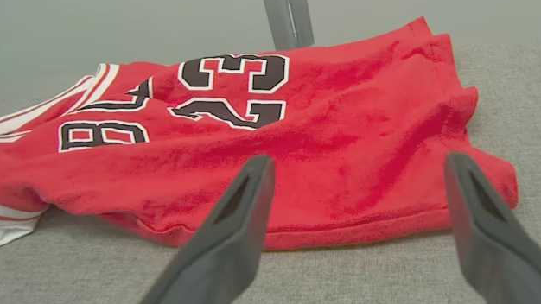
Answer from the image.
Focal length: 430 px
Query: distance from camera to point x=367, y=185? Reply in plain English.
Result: The picture puts point x=367, y=185 at a depth of 223 mm.
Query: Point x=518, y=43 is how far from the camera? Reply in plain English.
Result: From the viewpoint of this photo, point x=518, y=43 is 349 mm away.
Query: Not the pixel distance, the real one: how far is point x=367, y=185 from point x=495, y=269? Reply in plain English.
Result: The straight-line distance between point x=367, y=185 and point x=495, y=269 is 150 mm.
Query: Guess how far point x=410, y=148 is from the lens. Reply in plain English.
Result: The camera's distance to point x=410, y=148 comes out to 235 mm.
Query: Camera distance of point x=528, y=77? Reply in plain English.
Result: The camera depth at point x=528, y=77 is 301 mm.
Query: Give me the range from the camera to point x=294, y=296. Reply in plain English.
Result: The estimated depth of point x=294, y=296 from the camera is 200 mm.
